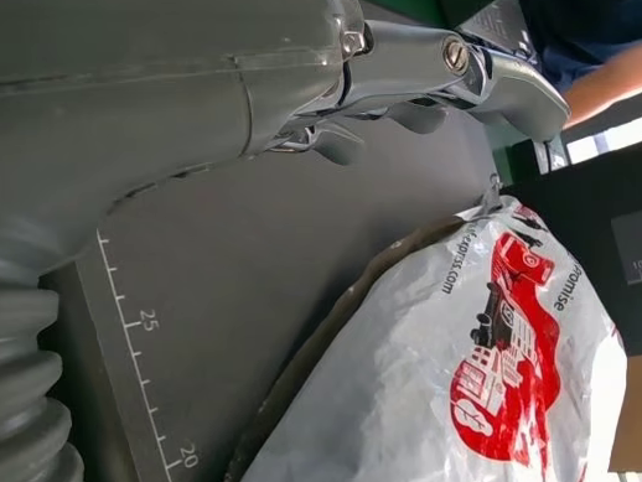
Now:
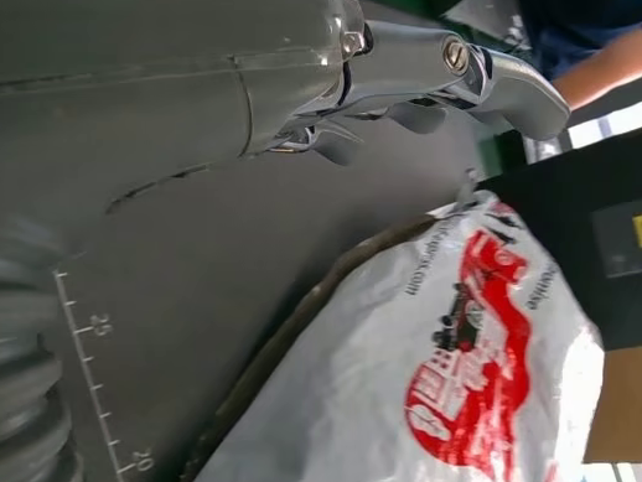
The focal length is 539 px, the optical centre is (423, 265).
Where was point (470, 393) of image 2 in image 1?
[509, 389]
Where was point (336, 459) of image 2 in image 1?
[388, 451]
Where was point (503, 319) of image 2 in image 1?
[531, 319]
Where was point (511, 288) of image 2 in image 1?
[538, 289]
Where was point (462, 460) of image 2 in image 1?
[506, 455]
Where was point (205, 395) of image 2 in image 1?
[246, 393]
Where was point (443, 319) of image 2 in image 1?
[479, 316]
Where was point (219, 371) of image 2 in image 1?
[259, 369]
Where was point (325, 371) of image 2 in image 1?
[369, 366]
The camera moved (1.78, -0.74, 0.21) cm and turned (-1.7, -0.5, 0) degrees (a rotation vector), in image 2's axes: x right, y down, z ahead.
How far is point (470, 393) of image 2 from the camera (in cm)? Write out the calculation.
In image 1: (509, 389)
Lens distortion: small
With the camera's turn undone = (509, 389) rotated by (1.7, 0.5, 0) degrees = (513, 372)
Disparity in x = 513 - 470 = 43 px
Pixels from centre = 513 - 423 = 90 px
Depth = (focal length * move right - pixels from centre * move ahead) / disparity = (539 * 1.78 - 90 * 0.21) / 43 = (959.42 - 18.9) / 43 = 940.52 / 43 = 21.9 cm
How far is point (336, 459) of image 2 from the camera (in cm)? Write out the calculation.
In image 1: (388, 451)
Lens distortion: small
With the camera's turn undone = (388, 451) rotated by (1.7, 0.5, 0) degrees = (393, 433)
Disparity in x = 393 - 336 = 57 px
Pixels from centre = 393 - 423 = -30 px
Depth = (focal length * move right - pixels from centre * move ahead) / disparity = (539 * 1.78 - (-30) * 0.21) / 57 = (959.42 - (-6.3)) / 57 = 965.72 / 57 = 16.9 cm
